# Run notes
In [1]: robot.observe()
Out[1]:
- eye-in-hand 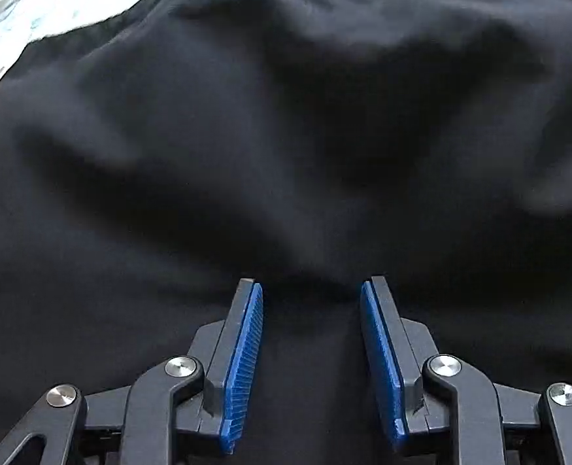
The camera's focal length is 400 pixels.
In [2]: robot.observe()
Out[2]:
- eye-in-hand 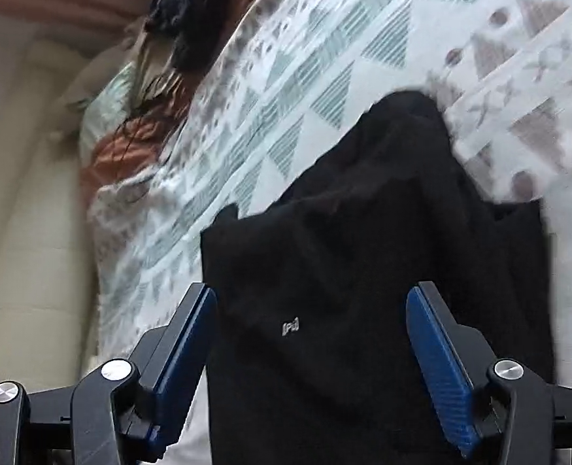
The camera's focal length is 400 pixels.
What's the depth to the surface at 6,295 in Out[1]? 0.145 m
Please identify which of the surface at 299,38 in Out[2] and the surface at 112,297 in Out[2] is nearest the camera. The surface at 299,38 in Out[2]
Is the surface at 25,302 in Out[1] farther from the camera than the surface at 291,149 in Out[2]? No
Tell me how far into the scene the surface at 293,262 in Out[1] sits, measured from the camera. 0.126 m
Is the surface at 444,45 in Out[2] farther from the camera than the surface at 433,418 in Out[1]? Yes
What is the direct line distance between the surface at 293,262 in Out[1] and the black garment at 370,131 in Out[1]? 0.048 m
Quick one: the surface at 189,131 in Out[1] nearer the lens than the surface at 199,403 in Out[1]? No
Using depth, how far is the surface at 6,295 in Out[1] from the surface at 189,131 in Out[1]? 0.111 m
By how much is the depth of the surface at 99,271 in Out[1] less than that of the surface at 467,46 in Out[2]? 0.090 m
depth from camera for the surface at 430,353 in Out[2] 0.097 m
